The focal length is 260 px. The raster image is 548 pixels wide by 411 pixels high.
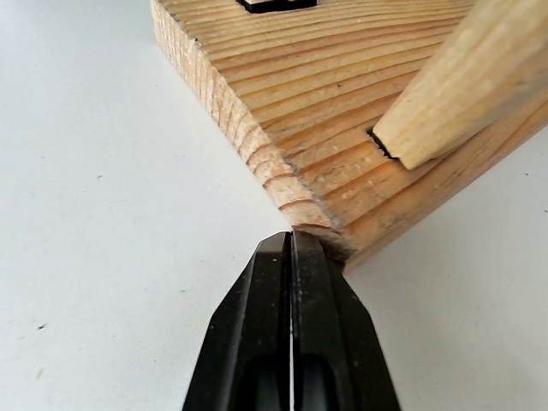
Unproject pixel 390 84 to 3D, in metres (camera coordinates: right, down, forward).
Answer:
(0.045, -0.059, 0.111)

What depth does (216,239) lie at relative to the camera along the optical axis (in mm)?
99

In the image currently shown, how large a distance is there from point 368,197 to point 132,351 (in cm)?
8.9

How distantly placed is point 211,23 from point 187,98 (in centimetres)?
3.4

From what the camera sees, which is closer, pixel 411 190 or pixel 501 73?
pixel 501 73

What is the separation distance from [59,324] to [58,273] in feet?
0.056

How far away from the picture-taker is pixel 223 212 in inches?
4.07

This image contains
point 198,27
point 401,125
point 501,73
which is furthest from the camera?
point 198,27

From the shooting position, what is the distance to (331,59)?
11.3 centimetres

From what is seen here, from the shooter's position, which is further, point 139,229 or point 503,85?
point 139,229

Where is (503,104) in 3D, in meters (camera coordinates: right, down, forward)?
(0.058, -0.031, 0.068)

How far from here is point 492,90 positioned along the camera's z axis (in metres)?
0.065

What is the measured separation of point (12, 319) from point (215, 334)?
71mm

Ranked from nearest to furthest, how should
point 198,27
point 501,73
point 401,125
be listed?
point 501,73 < point 401,125 < point 198,27

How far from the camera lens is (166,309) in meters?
0.087

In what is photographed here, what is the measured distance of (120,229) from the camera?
0.316 ft

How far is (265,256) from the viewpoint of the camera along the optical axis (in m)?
0.079

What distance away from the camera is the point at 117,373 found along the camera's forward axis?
7.8 centimetres

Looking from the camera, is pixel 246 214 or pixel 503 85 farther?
pixel 246 214

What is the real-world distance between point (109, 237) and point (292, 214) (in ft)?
0.222

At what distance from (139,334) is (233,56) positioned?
112mm

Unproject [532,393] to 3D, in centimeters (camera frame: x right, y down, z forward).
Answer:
(8.4, 5.8, 8.5)

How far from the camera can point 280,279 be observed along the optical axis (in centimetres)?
6.7
